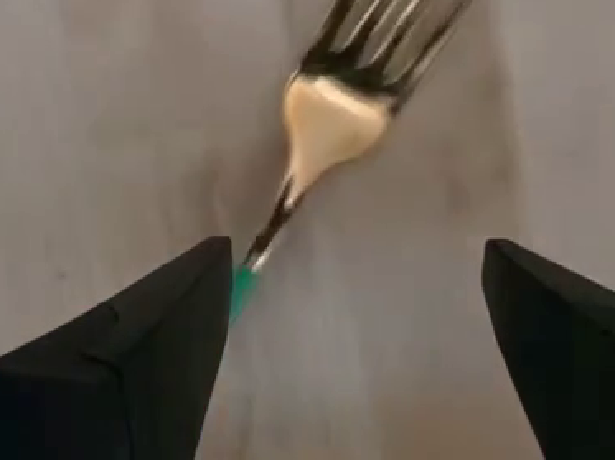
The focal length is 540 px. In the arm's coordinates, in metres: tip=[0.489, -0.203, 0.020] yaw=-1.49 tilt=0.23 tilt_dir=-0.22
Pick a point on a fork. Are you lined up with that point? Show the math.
Fork: pixel (368, 56)
Going straight down, the gripper lands at: (347, 231)
Error right in the image ≈ 0.004 m
Error up in the image ≈ 0.042 m
Image right, in the arm's axes = (cos(yaw), sin(yaw)) = (cos(-1.49), sin(-1.49)) = (0.081, -0.997)
Image up, in the arm's axes = (-sin(yaw), cos(yaw)) = (0.997, 0.081)
Move = error right · image right + error up · image up = 0.004 · (0.081, -0.997) + 0.042 · (0.997, 0.081) = (0.042, -0.001) m
Goal = tip + move = (0.489, -0.203) + (0.042, -0.001) = (0.531, -0.204) m
Length of the move = √(0.042² + (-0.001)²) = 0.042 m
Lined up (within 0.02 m)? 0.042 ≥ 0.02, so no
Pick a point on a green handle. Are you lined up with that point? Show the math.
Green handle: pixel (244, 279)
Going straight down, the gripper lands at: (347, 231)
Error right in the image ≈ -0.025 m
Error up in the image ≈ -0.012 m
Image right, in the arm's axes = (cos(yaw), sin(yaw)) = (cos(-1.49), sin(-1.49)) = (0.081, -0.997)
Image up, in the arm's axes = (-sin(yaw), cos(yaw)) = (0.997, 0.081)
Move = error right · image right + error up · image up = -0.025 · (0.081, -0.997) + (-0.012) · (0.997, 0.081) = (-0.014, 0.024) m
Goal = tip + move = (0.489, -0.203) + (-0.014, 0.024) = (0.475, -0.179) m
Length of the move = √((-0.014)² + 0.024²) = 0.028 m
Lined up (within 0.02 m)? 0.028 ≥ 0.02, so no
